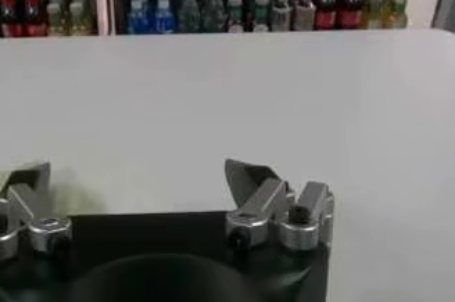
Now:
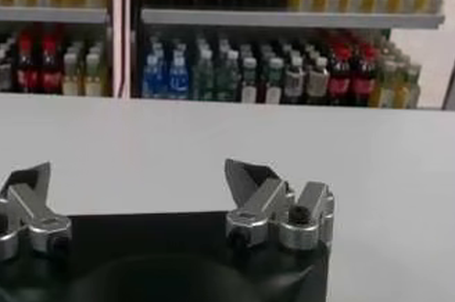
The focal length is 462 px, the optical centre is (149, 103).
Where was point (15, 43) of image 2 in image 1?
out of view
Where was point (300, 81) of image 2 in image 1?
[286, 16]
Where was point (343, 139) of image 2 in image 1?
[317, 62]
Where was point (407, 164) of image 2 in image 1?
[379, 81]
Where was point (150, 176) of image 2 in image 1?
[126, 108]
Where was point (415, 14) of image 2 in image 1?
out of view
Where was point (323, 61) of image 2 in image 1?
out of view
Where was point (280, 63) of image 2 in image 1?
out of view
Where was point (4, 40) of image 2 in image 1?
out of view
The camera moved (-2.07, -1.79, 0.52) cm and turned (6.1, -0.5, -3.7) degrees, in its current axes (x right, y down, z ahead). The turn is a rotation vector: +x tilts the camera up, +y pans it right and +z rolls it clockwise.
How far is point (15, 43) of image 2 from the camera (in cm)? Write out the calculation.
In image 1: out of view, so can't triangulate
Depth: about 153.7 cm
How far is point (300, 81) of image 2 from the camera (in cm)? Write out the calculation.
In image 1: (286, 16)
Lens distortion: small
Without the rotation = (286, 16) rotated by (-6.1, 0.5, 3.7) degrees = (292, 75)
Shift in x = 292 - 300 = -8 px, too small to triangulate
Depth: about 139.4 cm
